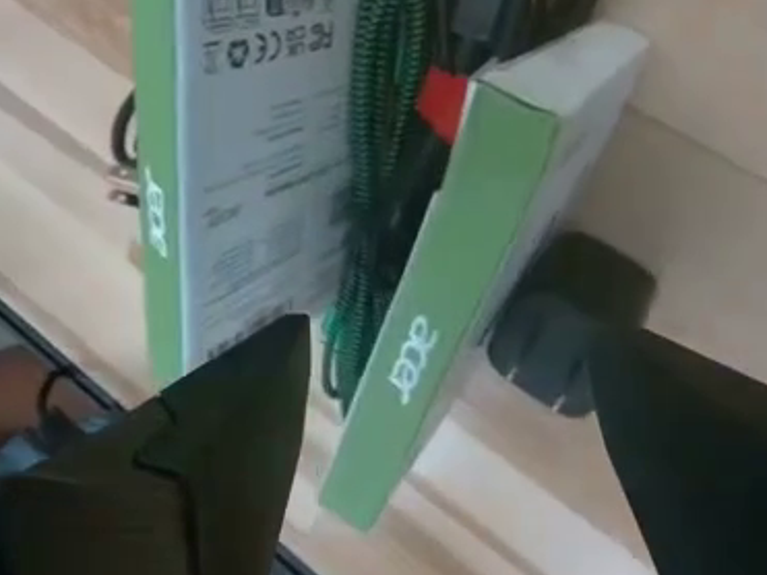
1. What direction, left or right, puts the gripper in line with the small black adapter at (571,327)? Reply in plain English.
Confirmed: right.
2. tcp to the small black adapter at (571,327) along the approach axis, how far
Reply in plain English.
I'd say 4.9cm.
